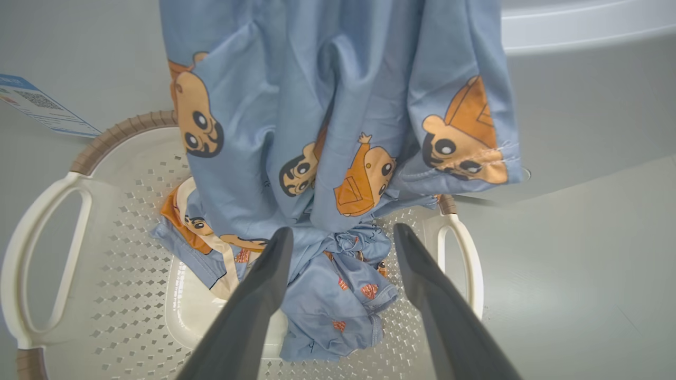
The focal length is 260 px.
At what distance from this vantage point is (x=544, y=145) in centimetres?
21.3

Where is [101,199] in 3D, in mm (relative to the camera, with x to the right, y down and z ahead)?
(-176, -2, 184)

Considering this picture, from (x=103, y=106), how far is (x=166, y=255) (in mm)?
144

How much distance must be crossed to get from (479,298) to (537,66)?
0.401 feet

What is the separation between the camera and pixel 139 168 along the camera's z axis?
0.203 meters

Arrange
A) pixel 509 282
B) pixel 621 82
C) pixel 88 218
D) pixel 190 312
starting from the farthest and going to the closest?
pixel 509 282 > pixel 190 312 > pixel 88 218 > pixel 621 82

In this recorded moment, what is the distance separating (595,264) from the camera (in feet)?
1.336

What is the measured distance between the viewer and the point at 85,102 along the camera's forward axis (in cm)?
19.5

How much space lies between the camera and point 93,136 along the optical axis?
0.867ft

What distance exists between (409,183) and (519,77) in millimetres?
86

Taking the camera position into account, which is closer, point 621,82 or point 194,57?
point 194,57

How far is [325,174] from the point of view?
0.120 meters

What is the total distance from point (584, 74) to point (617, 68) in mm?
14

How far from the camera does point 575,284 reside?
389mm

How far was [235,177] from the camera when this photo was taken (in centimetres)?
12.7

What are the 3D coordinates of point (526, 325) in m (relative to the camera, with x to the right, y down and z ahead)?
(0.265, 0.174, 0.353)

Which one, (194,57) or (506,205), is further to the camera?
(506,205)

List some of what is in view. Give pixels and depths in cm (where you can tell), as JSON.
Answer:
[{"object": "blue QR sticker", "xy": [36, 102]}, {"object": "clothes", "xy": [338, 105]}, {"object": "basket", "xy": [122, 254], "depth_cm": 20.9}]
